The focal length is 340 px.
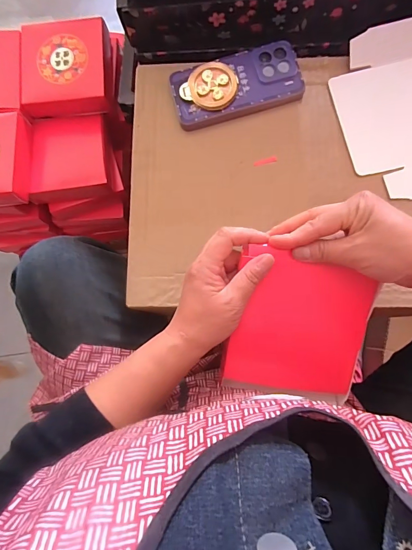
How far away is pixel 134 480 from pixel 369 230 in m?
0.236

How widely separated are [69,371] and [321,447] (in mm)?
274

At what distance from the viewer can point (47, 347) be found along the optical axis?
0.373 m

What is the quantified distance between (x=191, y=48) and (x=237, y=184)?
7.65 inches

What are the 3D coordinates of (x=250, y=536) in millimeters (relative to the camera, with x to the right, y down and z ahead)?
(19, 113, 147)

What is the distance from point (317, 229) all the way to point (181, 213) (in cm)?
16.5

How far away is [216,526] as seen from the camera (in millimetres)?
143

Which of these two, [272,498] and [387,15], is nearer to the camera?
[272,498]

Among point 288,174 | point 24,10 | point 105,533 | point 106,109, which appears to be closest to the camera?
point 105,533

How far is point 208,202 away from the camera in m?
0.397

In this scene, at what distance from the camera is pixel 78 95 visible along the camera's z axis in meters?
0.517

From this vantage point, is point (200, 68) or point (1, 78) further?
point (1, 78)

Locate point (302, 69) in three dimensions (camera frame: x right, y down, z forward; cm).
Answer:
(11.8, -25.1, 41.4)

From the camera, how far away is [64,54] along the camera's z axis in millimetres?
517

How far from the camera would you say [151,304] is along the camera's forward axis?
0.375 m

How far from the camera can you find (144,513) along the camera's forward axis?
0.152 meters

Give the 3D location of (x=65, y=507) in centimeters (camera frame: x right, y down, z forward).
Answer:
(-6.6, 10.8, 15.9)

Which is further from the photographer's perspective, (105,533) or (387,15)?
(387,15)

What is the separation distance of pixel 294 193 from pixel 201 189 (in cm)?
10.8

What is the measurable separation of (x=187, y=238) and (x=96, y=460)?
25.3 centimetres

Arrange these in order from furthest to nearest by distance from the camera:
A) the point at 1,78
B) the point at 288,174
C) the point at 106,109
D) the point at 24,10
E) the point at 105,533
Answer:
the point at 24,10 > the point at 1,78 > the point at 106,109 > the point at 288,174 > the point at 105,533

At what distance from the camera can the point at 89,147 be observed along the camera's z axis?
54.9 cm

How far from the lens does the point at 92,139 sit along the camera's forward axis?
21.78 inches
